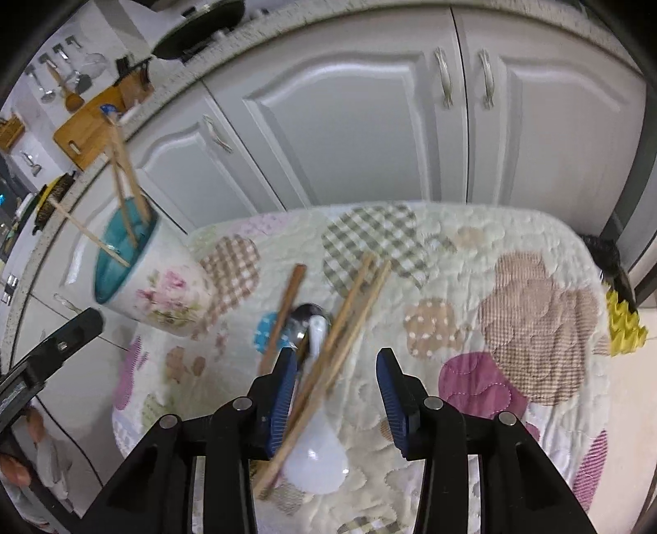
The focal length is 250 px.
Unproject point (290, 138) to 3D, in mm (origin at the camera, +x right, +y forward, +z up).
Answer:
(-78, 425, 299)

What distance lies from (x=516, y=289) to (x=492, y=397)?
0.291 ft

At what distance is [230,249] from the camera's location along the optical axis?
1.005ft

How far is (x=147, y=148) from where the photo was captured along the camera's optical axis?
1.478ft

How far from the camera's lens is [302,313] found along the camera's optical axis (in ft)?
0.670

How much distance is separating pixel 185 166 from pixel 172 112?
0.167 meters

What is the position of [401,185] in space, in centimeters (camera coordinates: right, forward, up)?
(14.8, 48.4, 22.2)

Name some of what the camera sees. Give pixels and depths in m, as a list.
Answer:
- white spoon (316, 464): 0.154 m
- holder (164, 288): 0.207 m
- quilted cover (513, 296): 0.164 m

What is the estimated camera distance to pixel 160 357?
0.262 meters

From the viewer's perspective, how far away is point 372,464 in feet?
0.472

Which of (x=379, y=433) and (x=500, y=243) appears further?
(x=500, y=243)

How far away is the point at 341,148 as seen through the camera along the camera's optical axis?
1.416ft

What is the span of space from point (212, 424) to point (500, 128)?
51.7cm

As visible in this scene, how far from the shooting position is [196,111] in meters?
0.367

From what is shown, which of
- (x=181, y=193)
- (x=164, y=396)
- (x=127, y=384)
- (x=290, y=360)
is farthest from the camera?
(x=181, y=193)

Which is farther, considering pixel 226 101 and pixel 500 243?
pixel 226 101

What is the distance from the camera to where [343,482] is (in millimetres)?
142

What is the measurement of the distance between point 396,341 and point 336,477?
11.2cm
